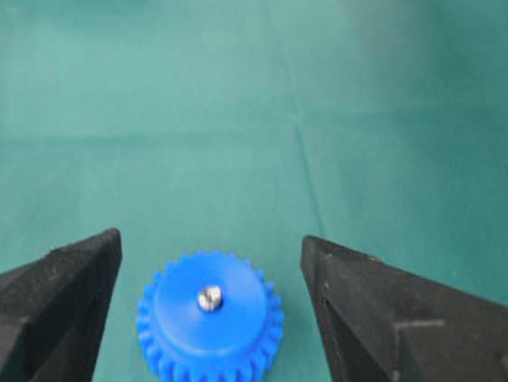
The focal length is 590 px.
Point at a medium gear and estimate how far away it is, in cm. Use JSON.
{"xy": [209, 325], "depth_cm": 29.9}
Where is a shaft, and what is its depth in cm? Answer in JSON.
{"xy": [210, 297], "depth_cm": 30.6}
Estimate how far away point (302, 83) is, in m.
0.466
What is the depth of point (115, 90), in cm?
45.7
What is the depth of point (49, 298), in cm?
10.5
